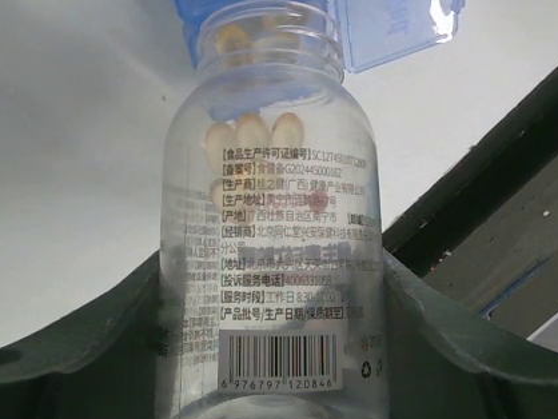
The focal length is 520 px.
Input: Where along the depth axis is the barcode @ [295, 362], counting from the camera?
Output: Approximately 99mm.
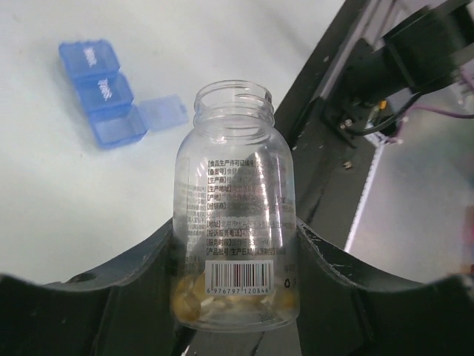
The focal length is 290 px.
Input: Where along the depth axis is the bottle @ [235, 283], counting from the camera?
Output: Approximately 96mm.
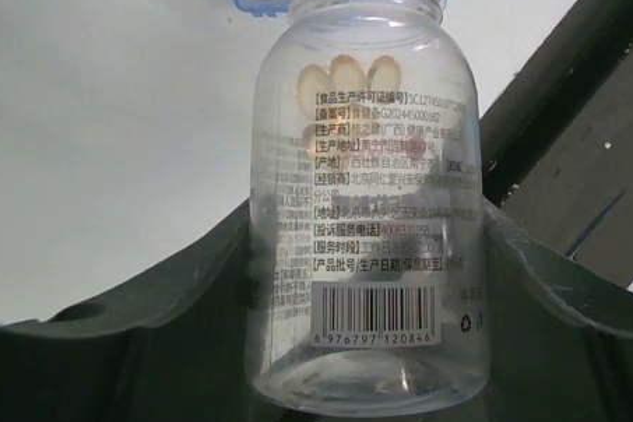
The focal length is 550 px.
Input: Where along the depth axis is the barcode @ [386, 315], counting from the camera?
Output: Approximately 98mm.
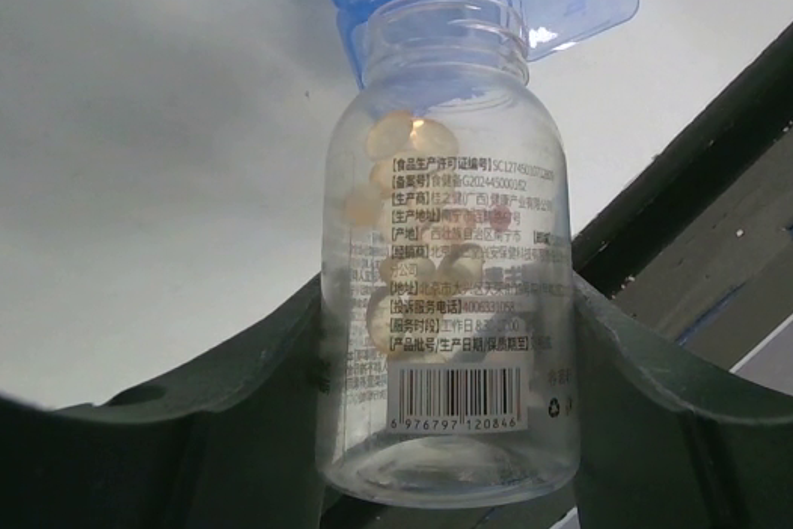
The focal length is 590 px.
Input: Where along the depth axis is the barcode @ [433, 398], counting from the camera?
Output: Approximately 98mm.
